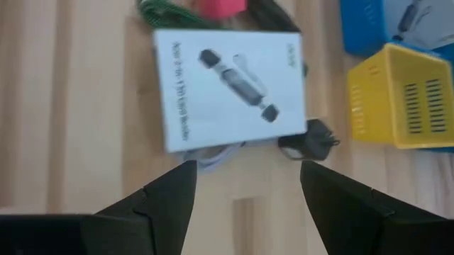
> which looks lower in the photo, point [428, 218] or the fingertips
Point [428, 218] is lower in the photo.
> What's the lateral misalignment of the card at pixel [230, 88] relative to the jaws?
Roughly 0.8 centimetres to the left.
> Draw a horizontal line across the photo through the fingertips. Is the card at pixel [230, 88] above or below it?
The card at pixel [230, 88] appears above the fingertips in the photo.
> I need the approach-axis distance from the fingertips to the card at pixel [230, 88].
About 7.7 centimetres along the axis.
